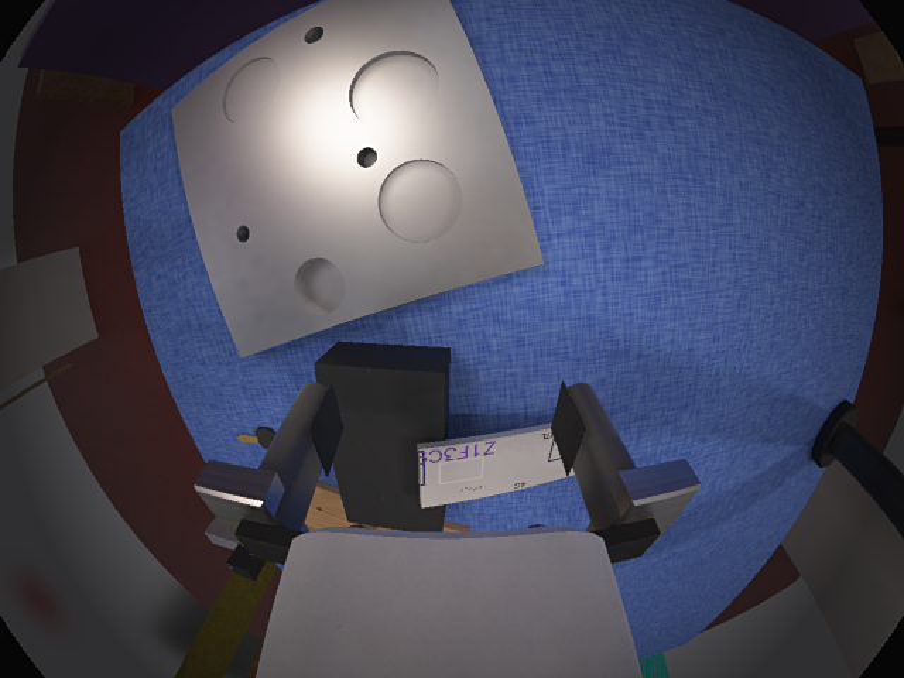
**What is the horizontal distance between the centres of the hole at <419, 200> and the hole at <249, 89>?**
138 millimetres.

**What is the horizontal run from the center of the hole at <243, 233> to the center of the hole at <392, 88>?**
122 millimetres.

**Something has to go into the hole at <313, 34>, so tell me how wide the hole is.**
13 millimetres.

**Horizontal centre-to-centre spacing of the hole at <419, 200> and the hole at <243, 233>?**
112 millimetres.

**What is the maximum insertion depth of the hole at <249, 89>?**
4 millimetres.

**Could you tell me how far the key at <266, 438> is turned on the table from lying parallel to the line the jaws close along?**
8 deg.

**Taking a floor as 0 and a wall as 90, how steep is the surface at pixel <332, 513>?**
0 deg.

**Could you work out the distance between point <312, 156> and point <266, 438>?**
218 millimetres.

